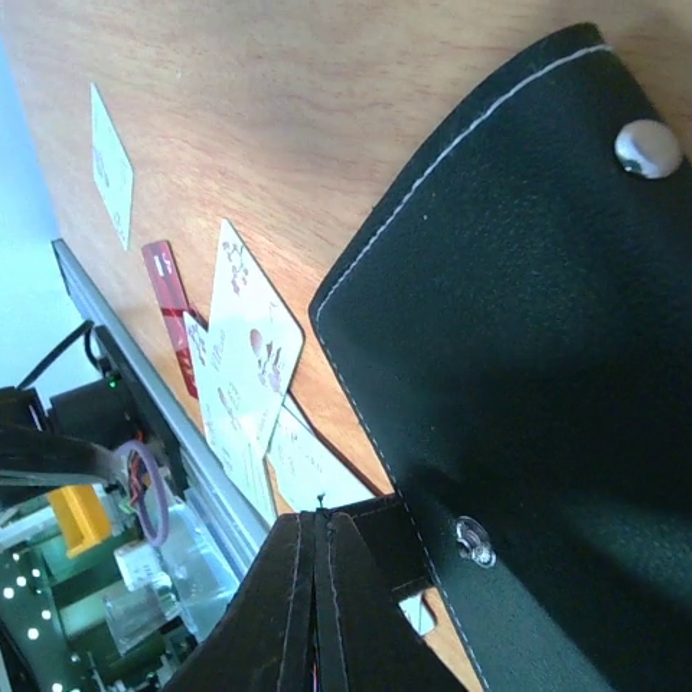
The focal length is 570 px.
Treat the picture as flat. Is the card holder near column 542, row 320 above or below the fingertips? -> above
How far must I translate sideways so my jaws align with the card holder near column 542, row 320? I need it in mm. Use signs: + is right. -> 28
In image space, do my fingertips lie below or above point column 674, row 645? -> above
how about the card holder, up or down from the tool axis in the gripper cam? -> up
